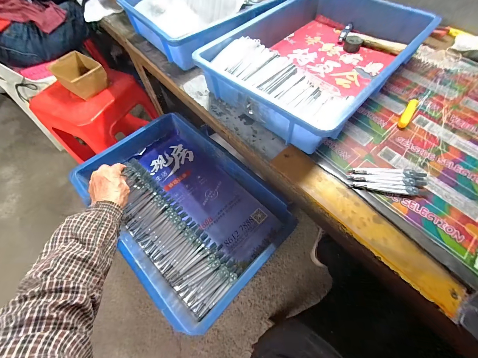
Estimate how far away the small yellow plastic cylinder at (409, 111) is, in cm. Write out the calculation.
Edges: (415, 98), (400, 128)
Real size ≈ 6.3 cm
Size in pixels = √((415 − 400)² + (128 − 98)²) = 34 px
Focal length ≈ 210 px
Distance = focal length × real size ÷ size in pixels = 210 × 6.3 ÷ 34 = 38.9 cm
